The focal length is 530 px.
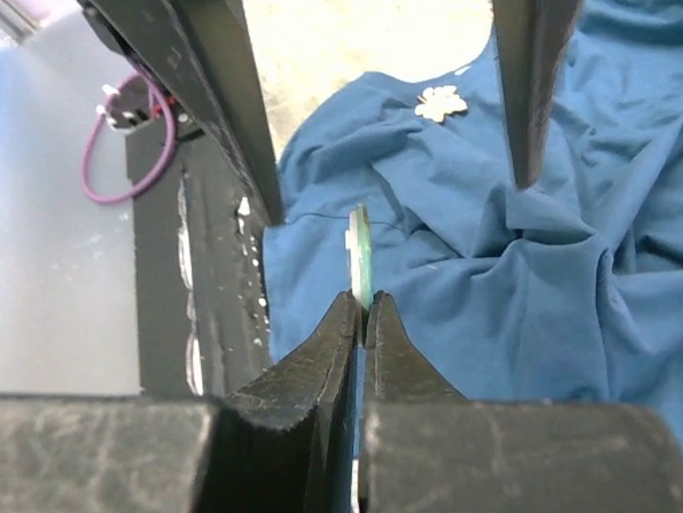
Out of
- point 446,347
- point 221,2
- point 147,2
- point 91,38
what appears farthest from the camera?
point 91,38

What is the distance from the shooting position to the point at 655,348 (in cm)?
26.5

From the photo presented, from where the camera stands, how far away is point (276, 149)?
1.647 ft

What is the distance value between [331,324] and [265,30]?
1.806 ft

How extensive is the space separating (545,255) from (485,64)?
24.5cm

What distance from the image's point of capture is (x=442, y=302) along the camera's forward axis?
318mm

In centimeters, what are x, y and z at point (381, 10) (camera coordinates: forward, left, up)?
(53.4, -4.1, 25.5)

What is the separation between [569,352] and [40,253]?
515 millimetres

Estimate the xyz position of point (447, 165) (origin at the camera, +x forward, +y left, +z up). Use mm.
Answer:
(362, -75, 64)

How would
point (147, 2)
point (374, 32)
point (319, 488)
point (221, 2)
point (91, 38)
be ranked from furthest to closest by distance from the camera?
1. point (91, 38)
2. point (374, 32)
3. point (221, 2)
4. point (147, 2)
5. point (319, 488)

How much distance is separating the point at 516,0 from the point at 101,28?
47.7cm

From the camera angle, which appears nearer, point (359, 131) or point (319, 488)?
point (319, 488)

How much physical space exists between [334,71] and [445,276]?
0.960 feet

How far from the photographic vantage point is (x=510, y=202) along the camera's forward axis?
28.6 cm

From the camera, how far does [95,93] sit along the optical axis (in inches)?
25.51

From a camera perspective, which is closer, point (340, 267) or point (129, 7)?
point (129, 7)

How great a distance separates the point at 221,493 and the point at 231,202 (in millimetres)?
465

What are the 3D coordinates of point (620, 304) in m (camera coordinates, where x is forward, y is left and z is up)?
(0.231, -0.128, -0.022)

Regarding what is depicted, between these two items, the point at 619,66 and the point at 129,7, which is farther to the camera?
the point at 619,66

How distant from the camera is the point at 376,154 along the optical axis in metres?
0.421

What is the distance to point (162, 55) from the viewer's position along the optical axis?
5.06 inches

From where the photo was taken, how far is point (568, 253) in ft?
0.769

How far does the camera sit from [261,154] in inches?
6.58
